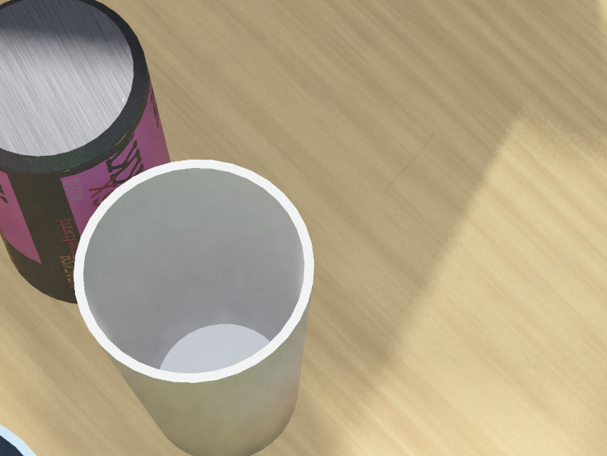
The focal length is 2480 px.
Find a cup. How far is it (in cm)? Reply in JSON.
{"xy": [201, 301], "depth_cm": 87.8}
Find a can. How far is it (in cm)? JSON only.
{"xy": [67, 129], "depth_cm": 79.7}
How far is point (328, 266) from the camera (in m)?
0.906
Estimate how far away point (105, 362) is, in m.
0.895
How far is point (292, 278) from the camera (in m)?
0.823
